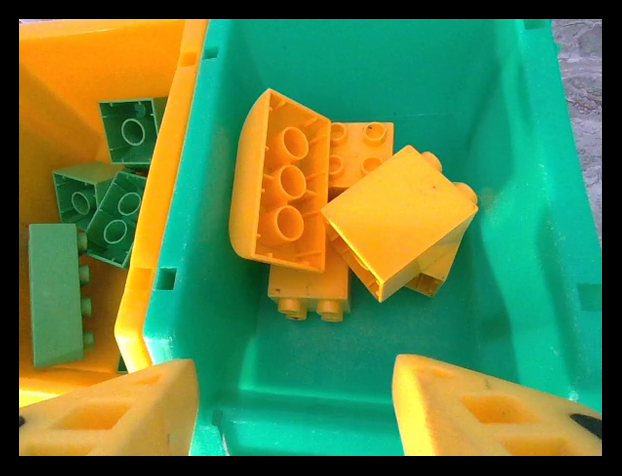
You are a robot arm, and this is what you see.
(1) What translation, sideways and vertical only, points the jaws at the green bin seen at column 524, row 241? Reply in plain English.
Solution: 6.9cm right and 2.1cm up, then it's aligned.
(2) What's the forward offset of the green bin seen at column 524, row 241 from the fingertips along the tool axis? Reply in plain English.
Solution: Close to 3.2cm.
